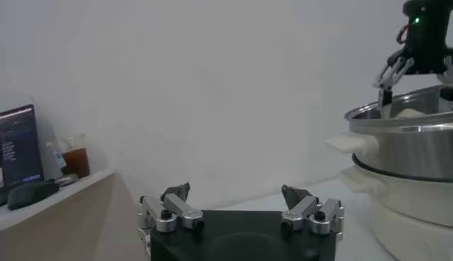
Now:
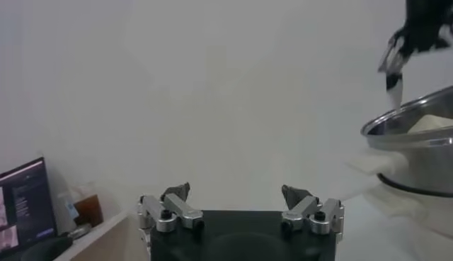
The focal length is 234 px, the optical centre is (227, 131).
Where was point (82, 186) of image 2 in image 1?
[71, 138]
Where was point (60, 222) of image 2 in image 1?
[47, 168]
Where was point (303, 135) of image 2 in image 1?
[292, 116]
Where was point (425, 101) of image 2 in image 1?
[408, 97]
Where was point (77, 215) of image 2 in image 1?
[64, 164]
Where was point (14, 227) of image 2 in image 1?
[0, 169]
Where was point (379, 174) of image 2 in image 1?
[352, 154]
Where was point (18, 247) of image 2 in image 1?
[4, 188]
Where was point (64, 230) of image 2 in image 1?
[51, 176]
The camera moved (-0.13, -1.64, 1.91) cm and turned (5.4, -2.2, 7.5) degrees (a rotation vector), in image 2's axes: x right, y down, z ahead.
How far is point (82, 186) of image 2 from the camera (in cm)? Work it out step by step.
Same point in image 1: (71, 138)
Lens distortion: small
Without the rotation = (71, 138) rotated by (-5.4, 2.2, -7.5) degrees = (86, 179)
Parallax in y = 179 - 186 = -7 px, too small to triangulate
Depth: about 65.6 cm
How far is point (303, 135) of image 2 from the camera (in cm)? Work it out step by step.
Same point in image 1: (292, 116)
Lens distortion: small
Without the rotation = (292, 116) rotated by (-5.4, 2.2, -7.5) degrees = (300, 129)
Parallax in y = 129 - 135 = -6 px, too small to triangulate
Depth: about 64.9 cm
